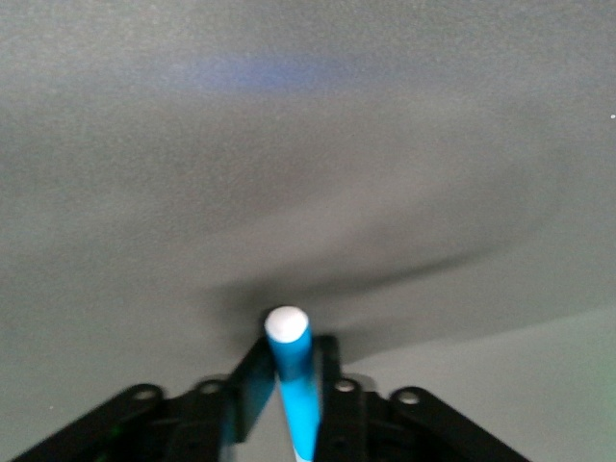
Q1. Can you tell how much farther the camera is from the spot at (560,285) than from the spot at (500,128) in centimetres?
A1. 3.6 cm behind.

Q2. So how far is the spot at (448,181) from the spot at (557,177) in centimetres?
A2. About 3.6 cm apart.

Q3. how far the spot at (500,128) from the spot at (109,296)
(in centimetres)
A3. Close to 13.7 cm.

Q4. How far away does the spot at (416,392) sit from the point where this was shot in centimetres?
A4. Somewhere near 11.0 cm.

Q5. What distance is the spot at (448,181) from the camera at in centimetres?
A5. It's about 11.4 cm away.

